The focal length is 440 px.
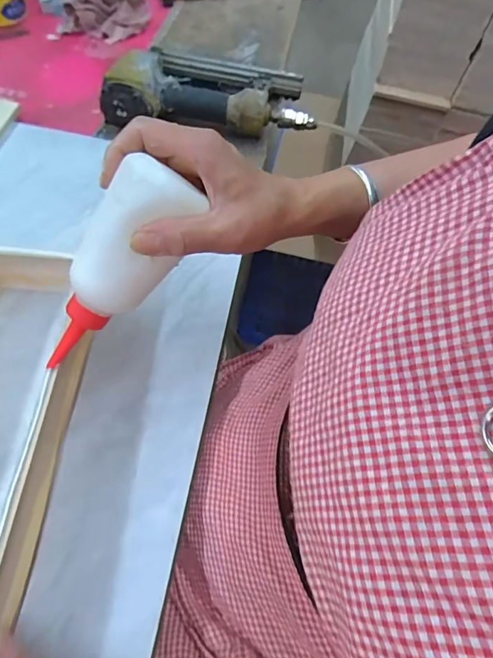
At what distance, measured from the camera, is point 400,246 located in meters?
0.19

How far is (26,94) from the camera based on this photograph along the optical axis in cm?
56.4

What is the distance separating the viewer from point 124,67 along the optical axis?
485 millimetres

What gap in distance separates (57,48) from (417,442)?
717 mm

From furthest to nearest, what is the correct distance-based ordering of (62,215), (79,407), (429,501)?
(62,215)
(79,407)
(429,501)

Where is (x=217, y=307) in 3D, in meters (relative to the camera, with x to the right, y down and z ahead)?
(-0.028, -0.021, 0.406)

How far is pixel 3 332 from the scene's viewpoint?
14.65 inches

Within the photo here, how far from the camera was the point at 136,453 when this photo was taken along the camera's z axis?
34.1 cm

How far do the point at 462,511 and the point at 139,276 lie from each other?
209 mm

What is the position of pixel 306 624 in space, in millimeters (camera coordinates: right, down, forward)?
(37, 187, 291)

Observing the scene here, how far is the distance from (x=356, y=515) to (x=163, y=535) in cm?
21.0

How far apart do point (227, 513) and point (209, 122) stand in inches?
17.04

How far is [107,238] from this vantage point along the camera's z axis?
259 mm

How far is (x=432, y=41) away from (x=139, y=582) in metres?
0.62

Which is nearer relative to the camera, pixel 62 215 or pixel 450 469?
pixel 450 469

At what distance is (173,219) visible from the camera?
259 millimetres

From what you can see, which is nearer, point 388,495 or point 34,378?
point 388,495

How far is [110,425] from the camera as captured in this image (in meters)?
0.35

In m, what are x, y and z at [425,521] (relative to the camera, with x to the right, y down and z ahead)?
(0.056, 0.060, 0.144)

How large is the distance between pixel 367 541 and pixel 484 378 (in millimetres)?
67

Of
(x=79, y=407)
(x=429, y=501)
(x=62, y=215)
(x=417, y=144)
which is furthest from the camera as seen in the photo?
(x=417, y=144)

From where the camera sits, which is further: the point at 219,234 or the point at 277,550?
the point at 277,550

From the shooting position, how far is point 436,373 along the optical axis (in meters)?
0.16
